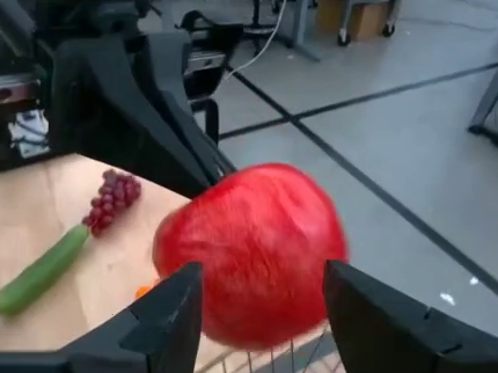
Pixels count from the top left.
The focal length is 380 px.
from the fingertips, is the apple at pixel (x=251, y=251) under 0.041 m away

Yes

